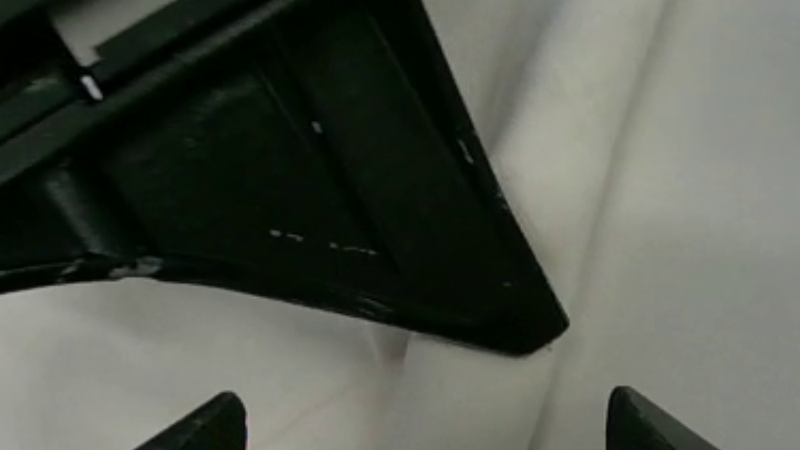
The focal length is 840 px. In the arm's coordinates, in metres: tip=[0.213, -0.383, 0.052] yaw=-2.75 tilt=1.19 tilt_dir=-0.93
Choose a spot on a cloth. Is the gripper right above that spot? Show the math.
Cloth: pixel (389, 448)
Where the gripper would land: (485, 421)
Gap right in the picture ~ -0.022 m
Gap up in the picture ~ -0.005 m
Picture right, in the arm's axes = (cos(yaw), sin(yaw)) = (cos(-2.75), sin(-2.75)) = (-0.924, -0.382)
Picture up, in the arm's axes = (-sin(yaw), cos(yaw)) = (0.382, -0.924)
Move = gap right * picture right + gap up * picture up = -0.022 * (-0.924, -0.382) + (-0.005) * (0.382, -0.924) = (0.018, 0.013) m
Target = tip + move = (0.213, -0.383) + (0.018, 0.013) = (0.231, -0.370) m
Length of the move = sqrt(0.018**2 + 0.013**2) = 0.022 m
Lined up (within 0.02 m)? 0.022 >= 0.02, so no
